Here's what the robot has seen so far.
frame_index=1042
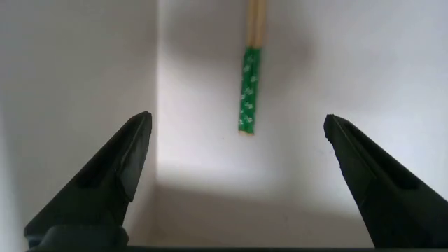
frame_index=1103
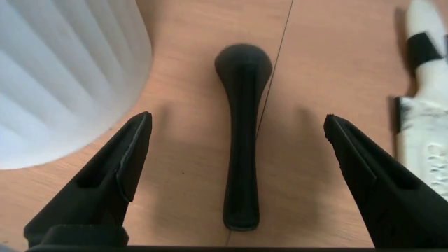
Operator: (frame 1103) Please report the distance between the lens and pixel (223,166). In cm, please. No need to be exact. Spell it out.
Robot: Seventeen centimetres.
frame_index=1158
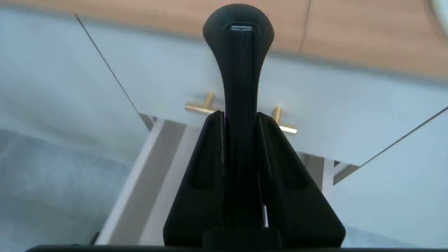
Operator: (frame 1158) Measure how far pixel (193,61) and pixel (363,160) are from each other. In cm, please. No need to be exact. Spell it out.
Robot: Thirty-two centimetres.
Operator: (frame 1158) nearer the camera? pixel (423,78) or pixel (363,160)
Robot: Pixel (423,78).
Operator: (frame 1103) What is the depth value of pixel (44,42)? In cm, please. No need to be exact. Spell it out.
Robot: Eleven centimetres.
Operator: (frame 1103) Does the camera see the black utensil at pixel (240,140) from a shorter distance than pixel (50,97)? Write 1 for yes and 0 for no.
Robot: 0
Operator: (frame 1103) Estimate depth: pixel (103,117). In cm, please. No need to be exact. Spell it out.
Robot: Seventeen centimetres.
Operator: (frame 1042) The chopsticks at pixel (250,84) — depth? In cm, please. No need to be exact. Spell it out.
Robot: Twenty-one centimetres.
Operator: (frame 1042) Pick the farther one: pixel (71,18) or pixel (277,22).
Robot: Pixel (277,22).
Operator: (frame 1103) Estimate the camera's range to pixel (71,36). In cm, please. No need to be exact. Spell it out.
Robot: Twelve centimetres.
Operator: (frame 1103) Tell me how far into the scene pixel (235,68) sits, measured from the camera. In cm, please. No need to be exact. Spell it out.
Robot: Nineteen centimetres.
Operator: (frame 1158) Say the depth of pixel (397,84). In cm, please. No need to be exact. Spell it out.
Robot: Twenty-two centimetres.
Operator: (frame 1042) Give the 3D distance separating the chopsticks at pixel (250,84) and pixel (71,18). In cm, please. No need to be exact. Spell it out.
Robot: Fourteen centimetres.
